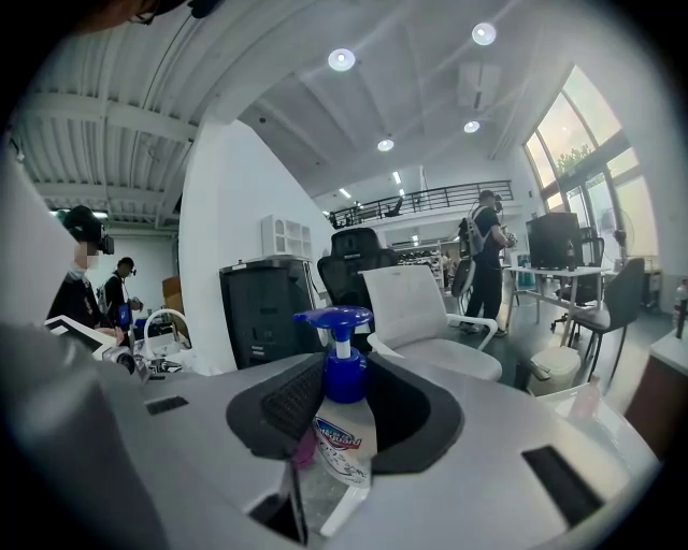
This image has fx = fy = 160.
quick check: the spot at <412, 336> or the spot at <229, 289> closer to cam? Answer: The spot at <412, 336> is the nearer one.
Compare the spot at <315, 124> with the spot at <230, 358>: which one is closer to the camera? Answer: The spot at <230, 358>.
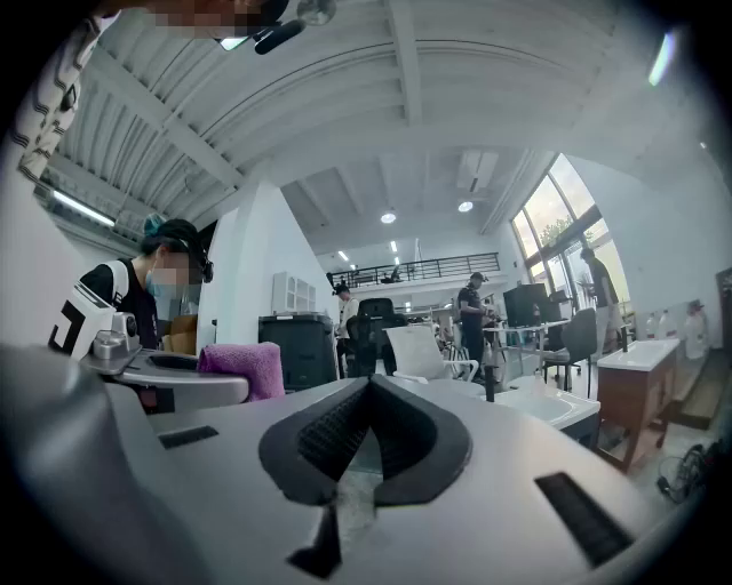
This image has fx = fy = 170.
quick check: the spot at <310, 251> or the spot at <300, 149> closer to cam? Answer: The spot at <300, 149> is the nearer one.
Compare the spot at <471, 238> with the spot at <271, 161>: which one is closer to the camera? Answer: The spot at <271, 161>.
